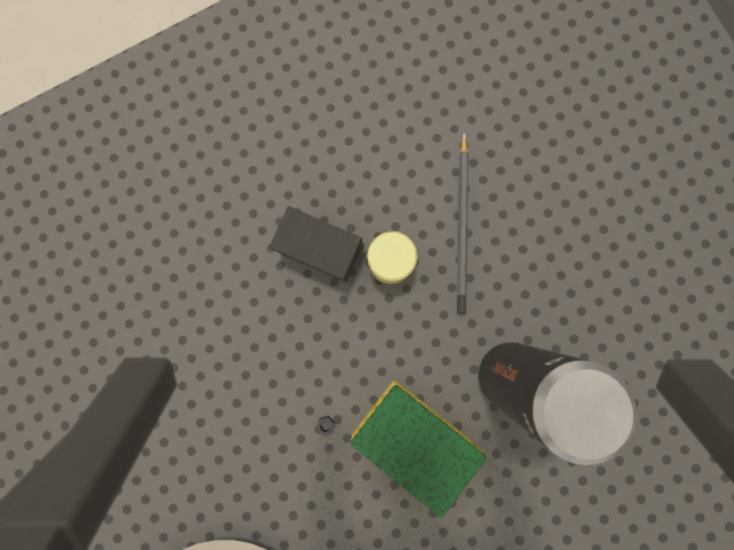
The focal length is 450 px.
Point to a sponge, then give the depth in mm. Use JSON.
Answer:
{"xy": [418, 448], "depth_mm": 334}

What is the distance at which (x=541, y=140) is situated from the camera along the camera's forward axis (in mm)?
376

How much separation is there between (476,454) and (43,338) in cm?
36.0

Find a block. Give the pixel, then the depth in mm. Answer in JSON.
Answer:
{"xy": [317, 244], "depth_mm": 331}

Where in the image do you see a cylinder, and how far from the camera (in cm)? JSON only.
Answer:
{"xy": [391, 257], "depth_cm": 32.8}

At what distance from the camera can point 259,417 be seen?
0.363 meters

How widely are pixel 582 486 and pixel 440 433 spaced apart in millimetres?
126

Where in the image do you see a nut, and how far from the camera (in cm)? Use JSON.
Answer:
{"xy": [325, 419], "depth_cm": 35.6}

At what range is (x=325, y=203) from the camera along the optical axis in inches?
14.78

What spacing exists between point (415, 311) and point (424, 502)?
0.143 meters

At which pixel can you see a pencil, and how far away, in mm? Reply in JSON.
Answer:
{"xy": [462, 229], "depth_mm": 364}

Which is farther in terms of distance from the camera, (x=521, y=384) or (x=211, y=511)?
(x=211, y=511)

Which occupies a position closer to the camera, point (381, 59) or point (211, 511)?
point (211, 511)

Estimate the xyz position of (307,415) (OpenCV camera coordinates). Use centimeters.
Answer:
(-4.8, 11.3, 36.3)

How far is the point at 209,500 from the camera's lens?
1.180ft

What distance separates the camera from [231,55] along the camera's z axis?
15.22 inches

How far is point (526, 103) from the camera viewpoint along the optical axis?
0.378 meters

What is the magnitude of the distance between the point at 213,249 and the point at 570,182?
301 mm

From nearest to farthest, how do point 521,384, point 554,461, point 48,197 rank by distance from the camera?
point 521,384 < point 554,461 < point 48,197

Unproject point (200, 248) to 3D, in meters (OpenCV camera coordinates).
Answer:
(-0.139, -0.022, 0.375)

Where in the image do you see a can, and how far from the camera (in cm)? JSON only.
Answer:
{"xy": [561, 400], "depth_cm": 22.9}

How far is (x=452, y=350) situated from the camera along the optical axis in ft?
1.195

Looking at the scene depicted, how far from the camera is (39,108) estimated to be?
38.7cm
